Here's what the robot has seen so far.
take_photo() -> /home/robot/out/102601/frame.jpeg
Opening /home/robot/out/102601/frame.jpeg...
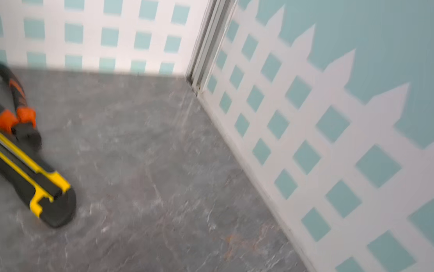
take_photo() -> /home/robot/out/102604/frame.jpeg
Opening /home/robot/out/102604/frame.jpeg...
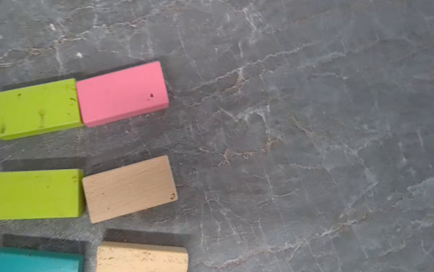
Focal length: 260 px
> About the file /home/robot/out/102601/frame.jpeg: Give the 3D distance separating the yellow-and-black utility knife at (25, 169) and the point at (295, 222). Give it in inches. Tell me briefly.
That's roughly 13.4 inches.
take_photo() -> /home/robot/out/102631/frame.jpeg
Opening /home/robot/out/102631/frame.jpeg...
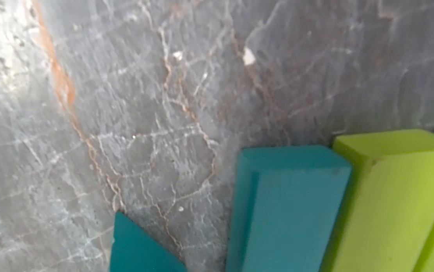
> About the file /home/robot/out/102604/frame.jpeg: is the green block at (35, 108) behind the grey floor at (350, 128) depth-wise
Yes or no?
No.
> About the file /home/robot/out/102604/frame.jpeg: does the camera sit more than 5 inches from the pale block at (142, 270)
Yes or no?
Yes.
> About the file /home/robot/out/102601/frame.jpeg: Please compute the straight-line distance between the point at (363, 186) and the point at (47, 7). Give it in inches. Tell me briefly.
Best guess: 18.4 inches.
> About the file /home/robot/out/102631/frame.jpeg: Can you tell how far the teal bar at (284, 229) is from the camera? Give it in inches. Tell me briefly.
Depth: 3.6 inches.
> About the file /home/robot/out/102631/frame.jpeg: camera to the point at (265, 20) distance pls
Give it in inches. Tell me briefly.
Looks like 3.2 inches.
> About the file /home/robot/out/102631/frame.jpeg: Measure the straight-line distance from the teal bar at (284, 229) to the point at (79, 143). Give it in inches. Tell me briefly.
The distance is about 2.8 inches.
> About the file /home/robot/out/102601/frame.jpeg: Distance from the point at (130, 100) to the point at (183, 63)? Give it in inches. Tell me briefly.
It comes to 7.3 inches.
